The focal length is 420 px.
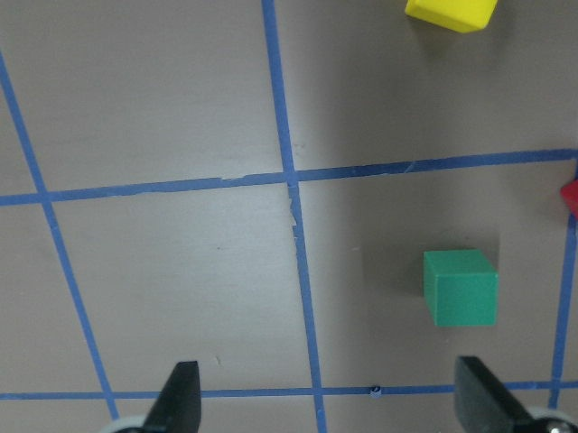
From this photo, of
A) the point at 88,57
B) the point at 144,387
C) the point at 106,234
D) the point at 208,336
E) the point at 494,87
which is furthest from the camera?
the point at 144,387

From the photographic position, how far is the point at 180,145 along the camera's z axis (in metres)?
0.37

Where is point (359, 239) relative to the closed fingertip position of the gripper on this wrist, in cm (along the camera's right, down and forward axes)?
(5.0, -3.8, 22.5)

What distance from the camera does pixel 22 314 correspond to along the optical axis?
451 mm

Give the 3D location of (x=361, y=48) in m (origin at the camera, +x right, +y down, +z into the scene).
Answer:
(0.055, -0.134, 0.330)

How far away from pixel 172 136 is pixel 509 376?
40.2cm

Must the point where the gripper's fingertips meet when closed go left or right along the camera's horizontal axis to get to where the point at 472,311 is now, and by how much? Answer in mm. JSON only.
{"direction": "right", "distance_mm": 136}

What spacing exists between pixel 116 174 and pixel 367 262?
0.25 metres

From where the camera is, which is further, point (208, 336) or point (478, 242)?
point (208, 336)

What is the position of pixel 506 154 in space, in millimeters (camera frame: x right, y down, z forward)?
(178, -53, 347)

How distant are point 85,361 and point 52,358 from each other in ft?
0.13

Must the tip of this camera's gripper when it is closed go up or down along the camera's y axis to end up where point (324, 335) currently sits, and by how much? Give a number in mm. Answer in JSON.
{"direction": "down", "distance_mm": 61}

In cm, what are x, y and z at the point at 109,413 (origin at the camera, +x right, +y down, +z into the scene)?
(-21.2, 22.9, 48.8)

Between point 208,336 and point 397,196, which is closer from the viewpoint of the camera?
point 397,196

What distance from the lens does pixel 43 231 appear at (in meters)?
0.41

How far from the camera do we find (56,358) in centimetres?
46.7

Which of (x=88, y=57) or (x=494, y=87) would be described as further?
(x=88, y=57)

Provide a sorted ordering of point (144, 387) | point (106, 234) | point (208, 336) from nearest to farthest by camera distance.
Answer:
point (106, 234)
point (208, 336)
point (144, 387)

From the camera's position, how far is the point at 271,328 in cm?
42.8

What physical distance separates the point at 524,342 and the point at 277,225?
26.5 cm

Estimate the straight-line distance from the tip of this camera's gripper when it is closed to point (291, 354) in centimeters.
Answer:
28.8

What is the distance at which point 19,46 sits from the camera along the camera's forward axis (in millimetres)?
354

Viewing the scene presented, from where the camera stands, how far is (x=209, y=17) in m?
0.33

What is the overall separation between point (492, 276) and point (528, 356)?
0.14m

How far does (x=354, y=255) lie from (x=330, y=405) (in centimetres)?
18.0

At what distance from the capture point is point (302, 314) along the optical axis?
1.371ft

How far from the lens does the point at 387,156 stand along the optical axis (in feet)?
1.17
